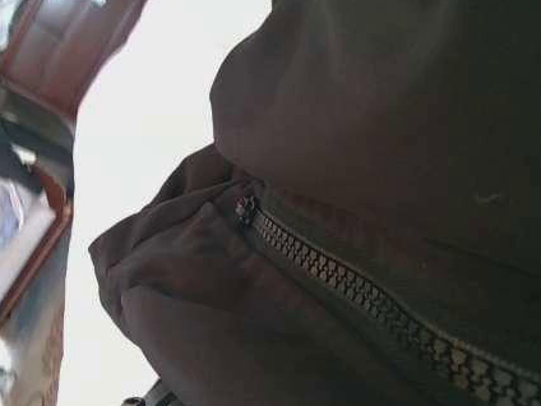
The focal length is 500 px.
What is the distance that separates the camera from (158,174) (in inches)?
27.42

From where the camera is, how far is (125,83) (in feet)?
3.773

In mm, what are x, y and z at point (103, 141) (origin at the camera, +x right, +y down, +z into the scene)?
(-347, -128, 1044)

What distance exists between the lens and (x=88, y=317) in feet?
2.111

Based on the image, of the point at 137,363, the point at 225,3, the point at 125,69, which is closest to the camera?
the point at 137,363

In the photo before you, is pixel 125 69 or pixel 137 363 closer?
pixel 137 363

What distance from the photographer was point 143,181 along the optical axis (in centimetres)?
73.7

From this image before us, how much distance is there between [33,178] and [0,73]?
579 millimetres

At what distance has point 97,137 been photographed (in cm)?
110.6

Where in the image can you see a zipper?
(419, 338)

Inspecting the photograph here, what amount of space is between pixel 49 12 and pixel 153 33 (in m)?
1.782

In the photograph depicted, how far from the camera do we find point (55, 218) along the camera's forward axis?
2873 mm

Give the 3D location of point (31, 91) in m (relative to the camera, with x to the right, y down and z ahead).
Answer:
(-1.323, -0.615, 2.772)

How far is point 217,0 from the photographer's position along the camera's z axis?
88.0cm

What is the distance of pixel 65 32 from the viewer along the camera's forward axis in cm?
264.9

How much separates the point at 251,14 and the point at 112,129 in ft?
1.511

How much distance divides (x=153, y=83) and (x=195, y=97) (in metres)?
0.263
